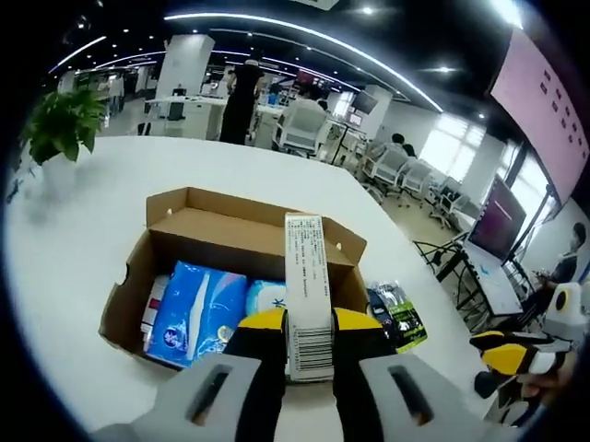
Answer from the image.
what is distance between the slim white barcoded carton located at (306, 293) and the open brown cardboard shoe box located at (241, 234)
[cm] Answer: Approx. 19.0 cm
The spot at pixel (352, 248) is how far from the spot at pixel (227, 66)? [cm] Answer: Approx. 623.5 cm
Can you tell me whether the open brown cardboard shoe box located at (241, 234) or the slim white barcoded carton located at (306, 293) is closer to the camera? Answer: The slim white barcoded carton
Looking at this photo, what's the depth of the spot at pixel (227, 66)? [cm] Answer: Approx. 384.5 cm
